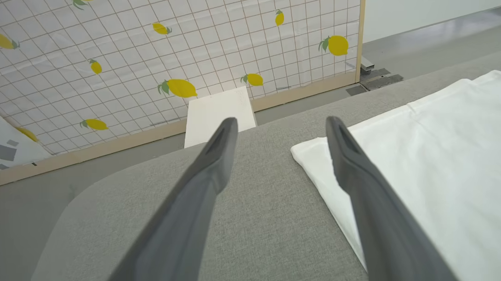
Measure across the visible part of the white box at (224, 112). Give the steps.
Real span ≈ 21.5 cm
Edge pixels: (186, 124), (251, 105)
Span in the image = √((251 − 186)² + (124 − 105)²) = 68 px
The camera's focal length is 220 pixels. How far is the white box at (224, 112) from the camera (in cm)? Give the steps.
Distance from the camera = focal length × real span / span in the image = 220 × 21.5 / 68 = 69.6 cm
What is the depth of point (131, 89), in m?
0.735
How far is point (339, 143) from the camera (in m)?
0.086
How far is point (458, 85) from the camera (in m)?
0.330
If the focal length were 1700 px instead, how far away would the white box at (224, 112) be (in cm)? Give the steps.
Distance from the camera = focal length × real span / span in the image = 1700 × 21.5 / 68 = 537.5 cm
